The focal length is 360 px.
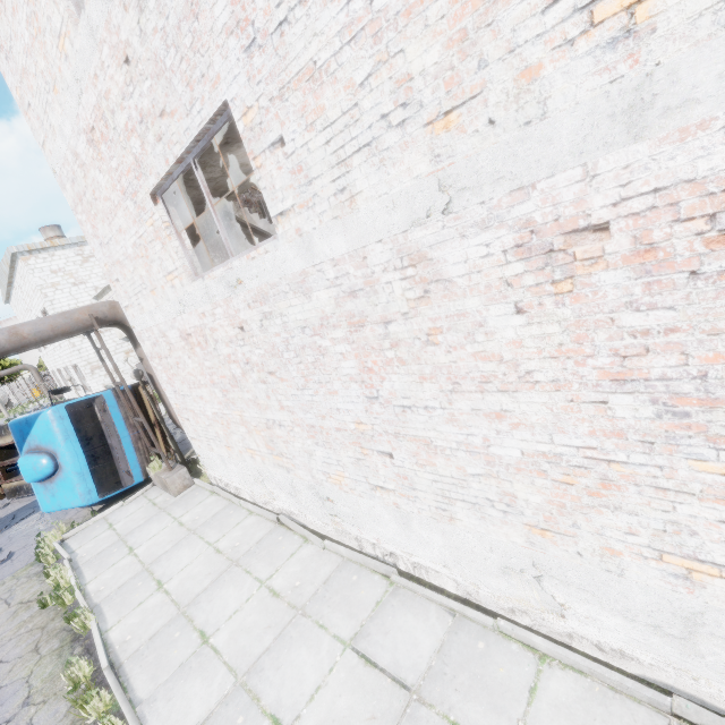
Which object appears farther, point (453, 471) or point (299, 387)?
point (299, 387)

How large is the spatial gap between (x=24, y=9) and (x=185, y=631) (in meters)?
9.83

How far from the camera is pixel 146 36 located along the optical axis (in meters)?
4.03

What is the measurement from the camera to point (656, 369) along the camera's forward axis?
226cm

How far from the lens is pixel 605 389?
8.20 feet

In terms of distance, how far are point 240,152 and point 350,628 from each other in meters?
6.78

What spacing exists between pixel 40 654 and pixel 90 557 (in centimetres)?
251

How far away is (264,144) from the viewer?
11.7 feet

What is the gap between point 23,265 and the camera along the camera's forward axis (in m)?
21.9

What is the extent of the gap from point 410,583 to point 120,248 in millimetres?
7795

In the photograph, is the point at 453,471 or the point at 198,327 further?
the point at 198,327

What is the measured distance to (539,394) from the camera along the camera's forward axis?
2.82 metres

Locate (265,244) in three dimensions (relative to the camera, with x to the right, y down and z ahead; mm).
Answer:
(-1170, -1430, 4379)

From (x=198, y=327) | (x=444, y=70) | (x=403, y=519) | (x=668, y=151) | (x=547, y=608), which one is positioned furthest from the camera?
(x=198, y=327)

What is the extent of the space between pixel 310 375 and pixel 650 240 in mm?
3621

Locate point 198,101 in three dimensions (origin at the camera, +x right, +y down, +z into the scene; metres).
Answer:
(-1.77, -2.82, 3.92)

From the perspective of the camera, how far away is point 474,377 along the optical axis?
314cm

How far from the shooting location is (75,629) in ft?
19.6

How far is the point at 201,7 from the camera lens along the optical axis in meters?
3.37

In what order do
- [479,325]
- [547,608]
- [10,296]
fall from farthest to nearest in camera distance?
[10,296] → [547,608] → [479,325]

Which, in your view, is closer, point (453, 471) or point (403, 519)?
point (453, 471)

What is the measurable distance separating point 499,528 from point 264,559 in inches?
178

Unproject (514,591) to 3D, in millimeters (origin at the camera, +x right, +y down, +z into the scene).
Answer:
(1651, 2486, 3928)
